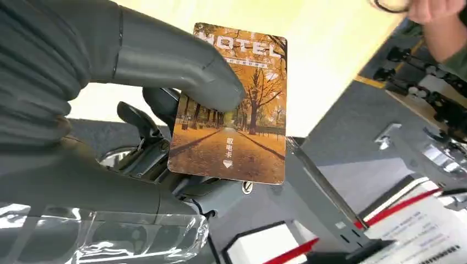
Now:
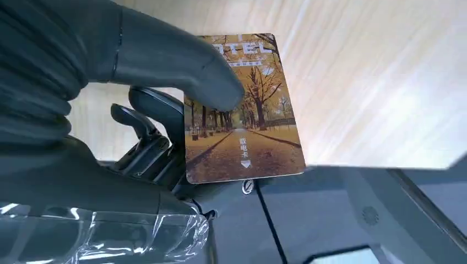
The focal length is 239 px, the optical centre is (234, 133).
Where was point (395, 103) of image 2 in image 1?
hidden
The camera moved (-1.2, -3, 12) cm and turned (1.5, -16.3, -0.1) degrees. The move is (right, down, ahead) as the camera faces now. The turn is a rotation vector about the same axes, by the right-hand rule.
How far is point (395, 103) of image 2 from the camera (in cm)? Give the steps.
Match in image 1: hidden, so can't triangulate
Estimated depth ≈ 25.5 cm
